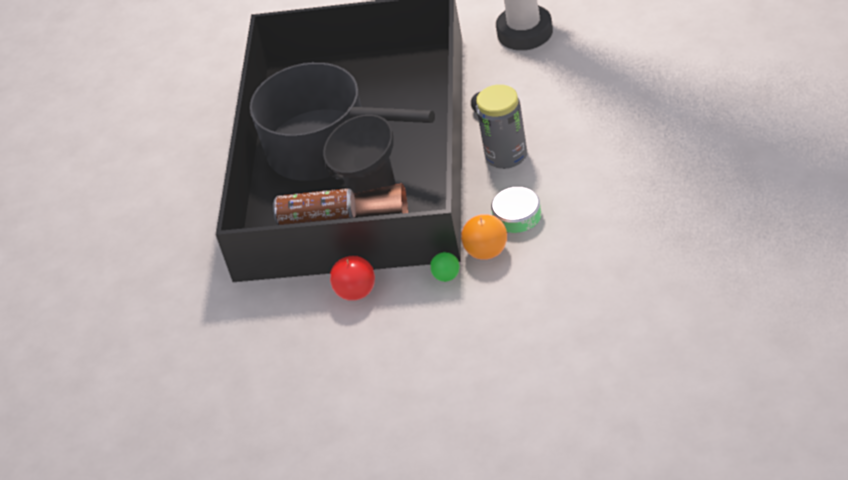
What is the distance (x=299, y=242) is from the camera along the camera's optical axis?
259.9 cm

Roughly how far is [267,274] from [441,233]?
31.8cm

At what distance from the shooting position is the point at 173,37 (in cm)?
319.6

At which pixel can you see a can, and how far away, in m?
[517,209], 2.641 m

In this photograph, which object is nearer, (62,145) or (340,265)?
(340,265)

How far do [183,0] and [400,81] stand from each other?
59.3 cm

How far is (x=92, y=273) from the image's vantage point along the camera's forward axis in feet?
9.005

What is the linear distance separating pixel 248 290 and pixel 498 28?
74.9cm

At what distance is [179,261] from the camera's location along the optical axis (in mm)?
2731

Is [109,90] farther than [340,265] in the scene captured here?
Yes

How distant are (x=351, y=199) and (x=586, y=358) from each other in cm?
49.7

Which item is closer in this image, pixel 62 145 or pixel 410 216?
pixel 410 216

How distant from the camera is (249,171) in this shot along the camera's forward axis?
9.313 ft

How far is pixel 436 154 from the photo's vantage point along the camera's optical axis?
2817mm

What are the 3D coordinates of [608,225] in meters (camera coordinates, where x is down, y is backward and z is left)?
(-0.025, -2.630, -0.315)

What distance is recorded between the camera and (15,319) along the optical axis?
269.4cm

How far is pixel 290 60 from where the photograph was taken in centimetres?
307.6

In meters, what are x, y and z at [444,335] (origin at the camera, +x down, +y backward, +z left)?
(0.156, -2.515, -0.033)

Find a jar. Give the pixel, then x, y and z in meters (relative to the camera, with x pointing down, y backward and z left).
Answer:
(501, 126), at (-0.198, -2.686, -0.135)
